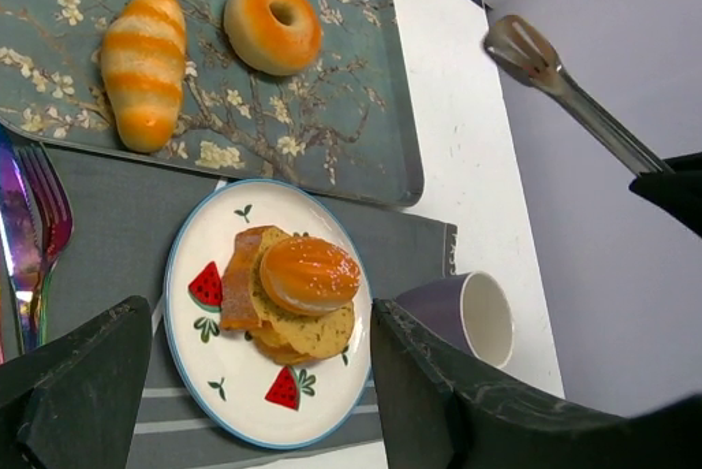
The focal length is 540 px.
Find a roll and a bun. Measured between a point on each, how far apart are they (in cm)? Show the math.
Roll: at (145, 66), depth ~ 35.8 cm
Bun: at (312, 272), depth ~ 36.8 cm
Gap in the image plane ~ 17.8 cm
Depth gap = 36.8 - 35.8 = 1.0 cm
Straight-line distance = sqrt(gap in the image plane**2 + depth gap**2) = sqrt(17.8**2 + 1.0**2) = 17.8 cm
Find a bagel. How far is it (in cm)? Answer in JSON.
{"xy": [272, 25], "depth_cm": 44.3}
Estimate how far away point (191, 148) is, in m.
0.412
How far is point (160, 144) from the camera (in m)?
0.373
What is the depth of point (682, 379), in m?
0.679
